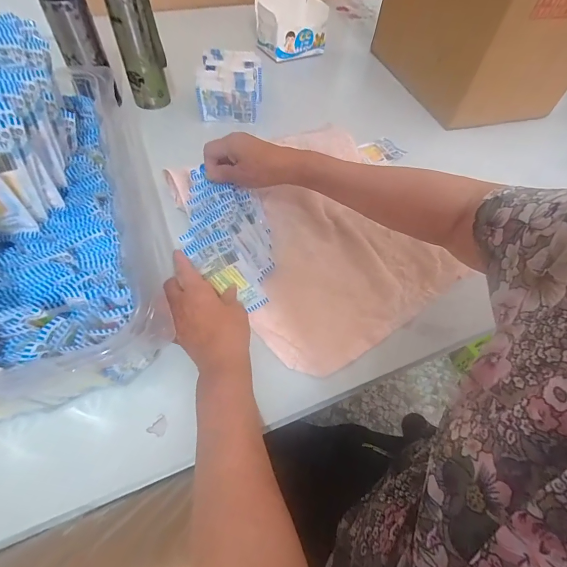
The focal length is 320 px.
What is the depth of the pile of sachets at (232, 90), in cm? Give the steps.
Edges: (230, 50), (230, 120)
Actual size ≈ 13.6 cm
Size in the image = 120 - 50 = 70 px
Distance = focal length * actual size / size in the image = 320 * 13.6 / 70 = 62.2 cm
